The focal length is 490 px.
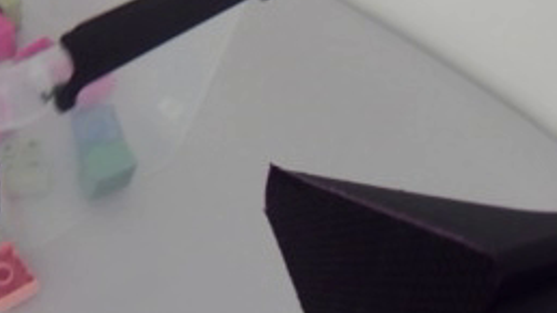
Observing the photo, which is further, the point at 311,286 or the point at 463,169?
the point at 463,169

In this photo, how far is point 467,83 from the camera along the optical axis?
20.70 inches

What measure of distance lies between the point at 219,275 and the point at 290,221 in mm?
220

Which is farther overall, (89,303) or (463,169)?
(463,169)

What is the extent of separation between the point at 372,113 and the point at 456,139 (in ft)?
0.308

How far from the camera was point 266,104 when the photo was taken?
41.5 cm

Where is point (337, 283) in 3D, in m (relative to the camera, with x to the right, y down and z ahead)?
(0.012, 0.023, 0.088)

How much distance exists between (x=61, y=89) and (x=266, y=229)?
219mm

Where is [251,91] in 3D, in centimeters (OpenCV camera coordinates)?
(-2.3, -5.5, 41.9)

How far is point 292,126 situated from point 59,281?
221 mm

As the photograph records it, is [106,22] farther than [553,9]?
No

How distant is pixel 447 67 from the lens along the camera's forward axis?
0.533 meters

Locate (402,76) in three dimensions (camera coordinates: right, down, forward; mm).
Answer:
(131, -76, 496)

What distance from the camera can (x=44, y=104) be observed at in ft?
0.480

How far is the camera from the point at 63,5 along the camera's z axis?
36.1 centimetres

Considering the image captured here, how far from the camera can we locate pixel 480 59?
1.721ft

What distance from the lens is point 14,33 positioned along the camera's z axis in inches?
13.49

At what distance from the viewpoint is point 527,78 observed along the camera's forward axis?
1.673ft

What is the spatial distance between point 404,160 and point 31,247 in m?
0.304

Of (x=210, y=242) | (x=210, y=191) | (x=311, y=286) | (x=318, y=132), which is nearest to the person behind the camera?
(x=311, y=286)

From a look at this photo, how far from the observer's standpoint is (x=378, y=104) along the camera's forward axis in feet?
1.500

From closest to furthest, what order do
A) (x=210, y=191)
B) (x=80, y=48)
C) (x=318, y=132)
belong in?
(x=80, y=48) → (x=210, y=191) → (x=318, y=132)

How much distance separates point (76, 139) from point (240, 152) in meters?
0.163
